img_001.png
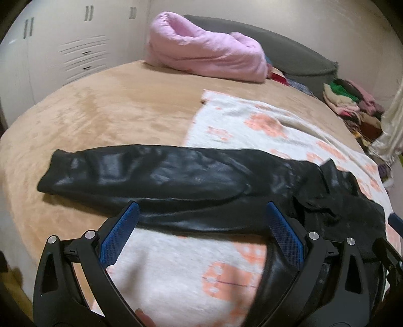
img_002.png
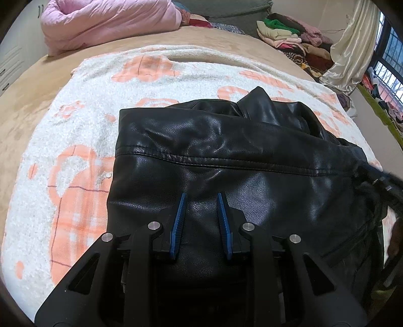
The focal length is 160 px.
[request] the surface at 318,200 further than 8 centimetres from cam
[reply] yes
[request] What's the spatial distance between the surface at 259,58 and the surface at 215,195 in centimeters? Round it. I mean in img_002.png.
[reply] A string stretched from the surface at 259,58 to the surface at 215,195 would measure 70 centimetres.
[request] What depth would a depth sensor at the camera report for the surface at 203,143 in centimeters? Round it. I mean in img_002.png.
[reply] From the lens, the surface at 203,143 is about 13 centimetres away.
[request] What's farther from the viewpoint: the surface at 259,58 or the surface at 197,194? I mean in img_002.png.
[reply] Between the surface at 259,58 and the surface at 197,194, the one lying at greater depth is the surface at 259,58.
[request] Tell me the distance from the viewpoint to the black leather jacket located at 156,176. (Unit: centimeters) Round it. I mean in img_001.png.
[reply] The z-distance from the camera to the black leather jacket located at 156,176 is 22 centimetres.
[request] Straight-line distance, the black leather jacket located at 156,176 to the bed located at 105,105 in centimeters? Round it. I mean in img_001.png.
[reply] The segment joining the black leather jacket located at 156,176 and the bed located at 105,105 has a length of 36 centimetres.
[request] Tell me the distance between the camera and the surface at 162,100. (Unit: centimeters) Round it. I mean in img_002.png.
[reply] The distance between the lens and the surface at 162,100 is 22 centimetres.
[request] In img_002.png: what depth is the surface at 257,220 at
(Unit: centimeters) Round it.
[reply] Relative to the camera, the surface at 257,220 sits at a depth of 11 centimetres.
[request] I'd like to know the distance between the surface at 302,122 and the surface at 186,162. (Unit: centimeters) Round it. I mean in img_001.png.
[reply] The segment joining the surface at 302,122 and the surface at 186,162 has a length of 52 centimetres.
